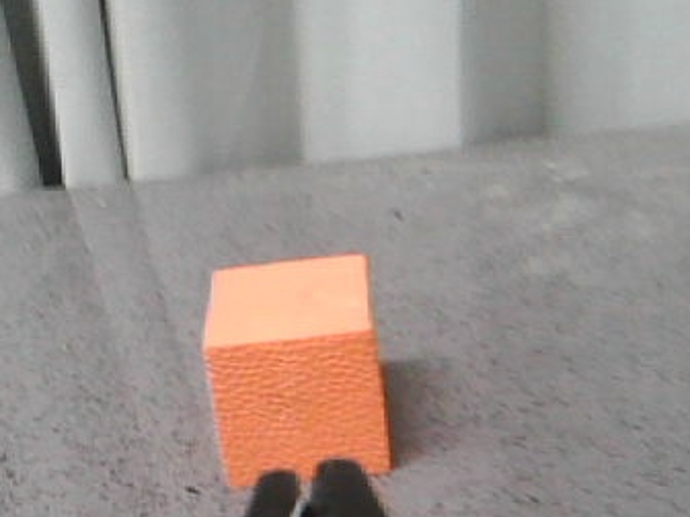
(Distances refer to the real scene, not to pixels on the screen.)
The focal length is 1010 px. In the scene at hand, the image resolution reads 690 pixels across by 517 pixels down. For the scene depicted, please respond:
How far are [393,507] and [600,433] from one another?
0.083m

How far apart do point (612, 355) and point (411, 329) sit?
0.289 feet

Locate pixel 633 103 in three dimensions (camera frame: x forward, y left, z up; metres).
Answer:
(0.683, -0.191, 0.103)

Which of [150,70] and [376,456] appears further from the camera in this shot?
[150,70]

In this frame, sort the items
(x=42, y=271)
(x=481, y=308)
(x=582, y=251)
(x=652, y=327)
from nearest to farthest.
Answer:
(x=652, y=327) → (x=481, y=308) → (x=582, y=251) → (x=42, y=271)

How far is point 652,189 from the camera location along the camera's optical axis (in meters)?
0.578

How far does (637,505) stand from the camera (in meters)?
0.333

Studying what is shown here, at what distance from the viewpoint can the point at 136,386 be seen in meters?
0.435

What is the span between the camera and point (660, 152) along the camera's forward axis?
24.74 inches

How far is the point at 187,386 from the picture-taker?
0.430m

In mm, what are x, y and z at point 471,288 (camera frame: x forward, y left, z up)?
(489, -61, -14)

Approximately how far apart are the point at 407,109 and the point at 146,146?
7.01 inches

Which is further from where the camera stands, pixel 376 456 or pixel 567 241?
pixel 567 241

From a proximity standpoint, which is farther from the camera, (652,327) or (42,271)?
(42,271)

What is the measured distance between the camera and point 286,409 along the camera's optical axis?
0.346 m

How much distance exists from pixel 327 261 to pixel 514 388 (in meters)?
0.091

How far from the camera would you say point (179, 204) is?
636mm

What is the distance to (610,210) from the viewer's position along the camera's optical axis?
557mm

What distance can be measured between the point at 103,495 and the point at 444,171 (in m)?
0.346

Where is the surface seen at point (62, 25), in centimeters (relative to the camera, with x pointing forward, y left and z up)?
(64.7, 18.2, 15.0)

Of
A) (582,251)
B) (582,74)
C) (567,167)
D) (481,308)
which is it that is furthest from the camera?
(582,74)

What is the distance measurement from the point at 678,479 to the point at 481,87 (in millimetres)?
385

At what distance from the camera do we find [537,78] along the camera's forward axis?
0.686 metres
